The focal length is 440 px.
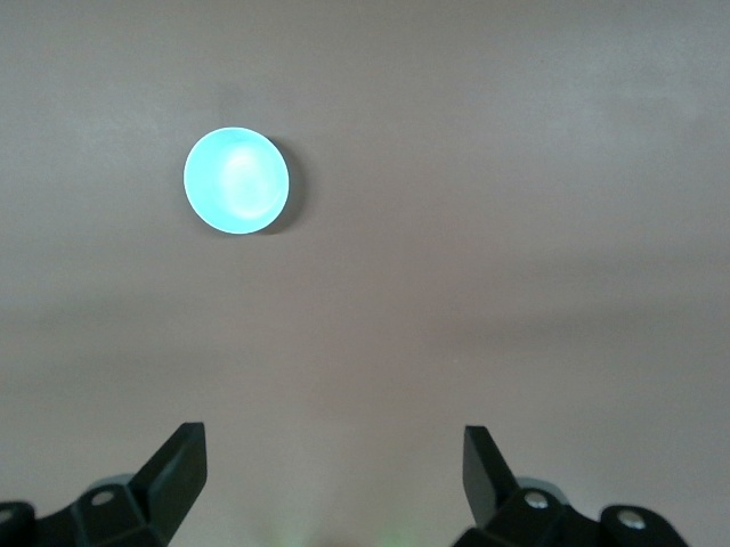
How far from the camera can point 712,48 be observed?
1.666 ft

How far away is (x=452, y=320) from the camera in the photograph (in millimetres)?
580

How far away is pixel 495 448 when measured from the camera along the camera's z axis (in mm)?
128

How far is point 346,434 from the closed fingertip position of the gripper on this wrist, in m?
0.482

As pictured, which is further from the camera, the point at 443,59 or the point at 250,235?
the point at 250,235

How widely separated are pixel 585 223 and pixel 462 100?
21.7cm

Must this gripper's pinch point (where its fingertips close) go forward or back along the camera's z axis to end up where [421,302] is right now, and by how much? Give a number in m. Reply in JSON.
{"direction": "forward", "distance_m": 0.411}

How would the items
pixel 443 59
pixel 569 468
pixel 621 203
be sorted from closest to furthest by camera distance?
pixel 443 59
pixel 621 203
pixel 569 468

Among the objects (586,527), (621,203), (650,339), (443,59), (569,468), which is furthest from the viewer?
(569,468)

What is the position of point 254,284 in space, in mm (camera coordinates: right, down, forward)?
(-146, 12, 571)

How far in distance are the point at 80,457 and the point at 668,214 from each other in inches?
33.96

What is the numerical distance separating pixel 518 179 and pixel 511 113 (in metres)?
0.079

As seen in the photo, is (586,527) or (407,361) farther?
(407,361)

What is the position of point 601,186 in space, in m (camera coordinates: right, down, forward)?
(0.289, -0.110, 0.542)

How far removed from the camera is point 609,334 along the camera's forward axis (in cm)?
58.3

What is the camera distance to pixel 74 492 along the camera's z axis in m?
0.640

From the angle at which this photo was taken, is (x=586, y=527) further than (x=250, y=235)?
No

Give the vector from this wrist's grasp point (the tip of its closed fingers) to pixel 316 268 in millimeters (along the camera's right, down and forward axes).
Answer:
(-55, -69, 402)

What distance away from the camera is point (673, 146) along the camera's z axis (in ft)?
1.741

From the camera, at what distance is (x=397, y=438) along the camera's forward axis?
2.028ft

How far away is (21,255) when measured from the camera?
563 mm

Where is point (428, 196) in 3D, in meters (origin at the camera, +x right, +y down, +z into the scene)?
(0.075, -0.097, 0.546)

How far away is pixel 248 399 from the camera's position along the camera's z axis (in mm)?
606

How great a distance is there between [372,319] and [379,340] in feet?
0.098

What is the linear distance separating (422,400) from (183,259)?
0.369 m

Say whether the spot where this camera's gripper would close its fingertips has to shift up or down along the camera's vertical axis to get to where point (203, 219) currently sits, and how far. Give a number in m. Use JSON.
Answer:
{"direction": "up", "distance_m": 0.125}

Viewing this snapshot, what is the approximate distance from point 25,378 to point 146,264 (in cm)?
24.4
